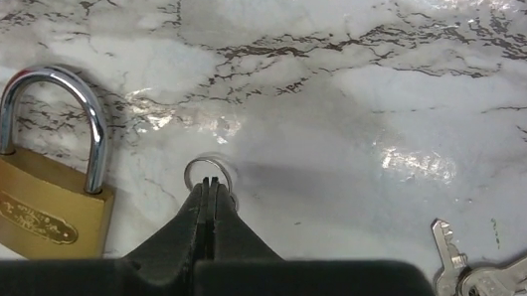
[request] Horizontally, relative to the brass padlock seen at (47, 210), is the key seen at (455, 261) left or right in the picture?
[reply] Right
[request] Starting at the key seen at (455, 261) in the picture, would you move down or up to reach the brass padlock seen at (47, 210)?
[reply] Up
